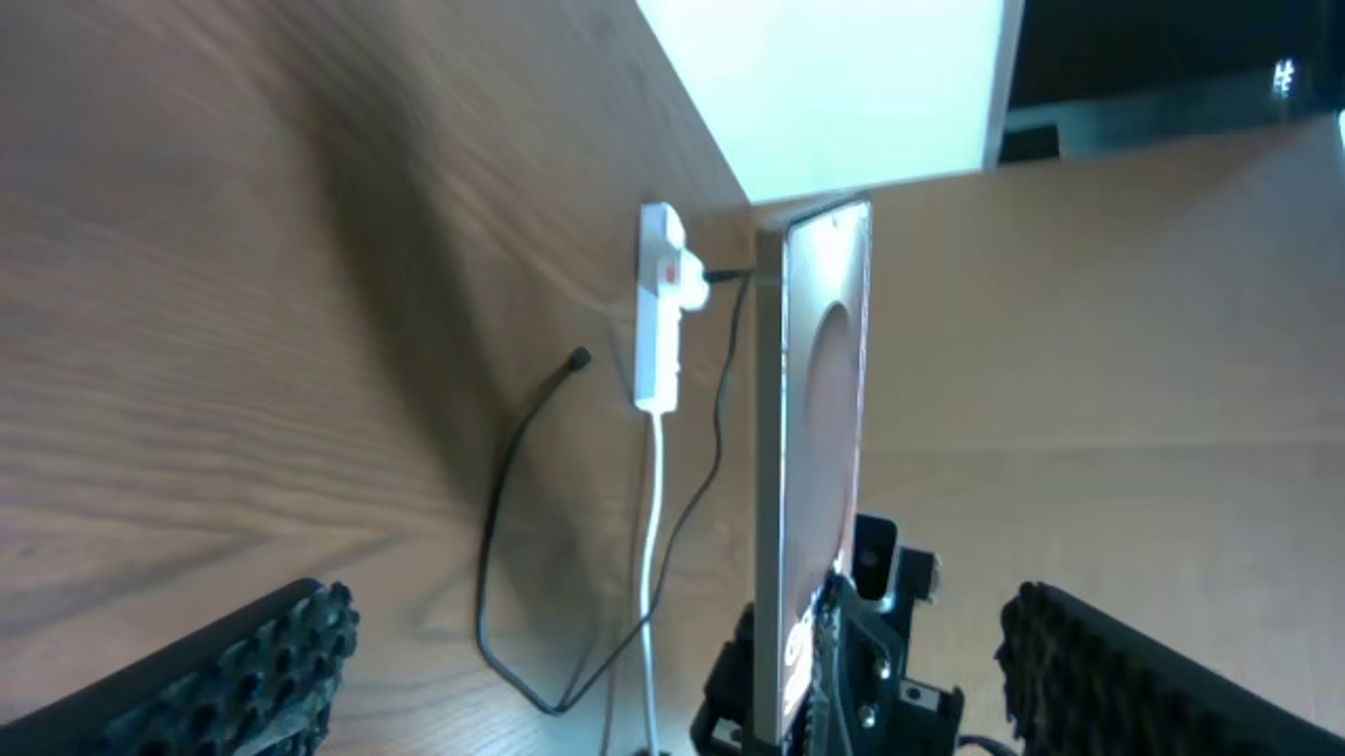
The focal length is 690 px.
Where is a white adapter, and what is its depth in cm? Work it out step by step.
Location: (669, 271)
Edge pixels: (667, 411), (674, 213)
Span in pixels = √((674 - 667)² + (411 - 213)²) = 198 px
Physical span ≈ 19.7 cm
Distance = focal length · physical span / span in pixels = 690 · 19.7 / 198 = 68.7 cm
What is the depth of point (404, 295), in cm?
36.6
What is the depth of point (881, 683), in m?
0.264
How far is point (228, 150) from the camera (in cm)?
27.4
